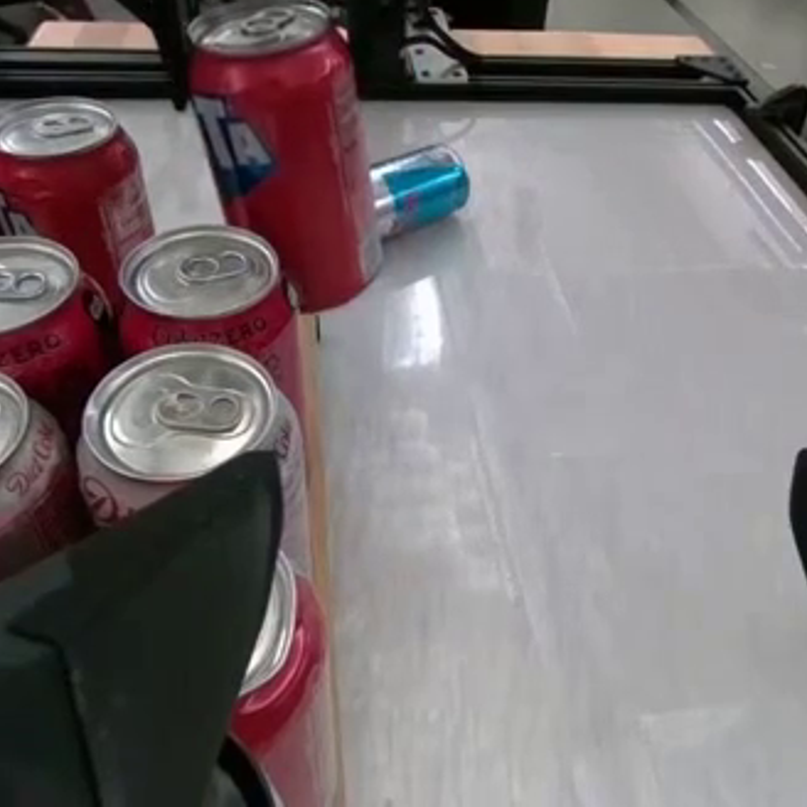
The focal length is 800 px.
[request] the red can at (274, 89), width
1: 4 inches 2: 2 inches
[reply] 2
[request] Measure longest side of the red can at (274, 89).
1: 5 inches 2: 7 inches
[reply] 1
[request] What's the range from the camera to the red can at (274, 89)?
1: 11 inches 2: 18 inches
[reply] 1
